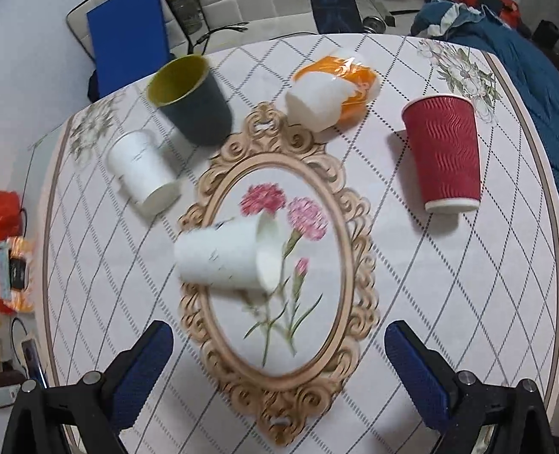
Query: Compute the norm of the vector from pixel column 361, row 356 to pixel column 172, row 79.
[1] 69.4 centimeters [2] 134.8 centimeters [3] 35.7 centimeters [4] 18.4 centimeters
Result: 3
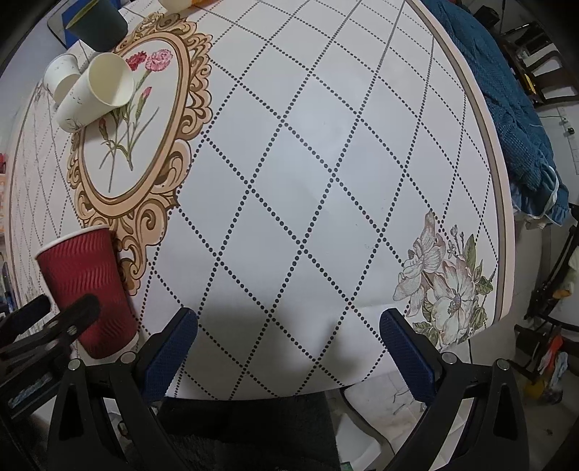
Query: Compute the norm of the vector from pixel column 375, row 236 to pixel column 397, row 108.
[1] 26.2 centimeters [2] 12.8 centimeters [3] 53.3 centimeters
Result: 2
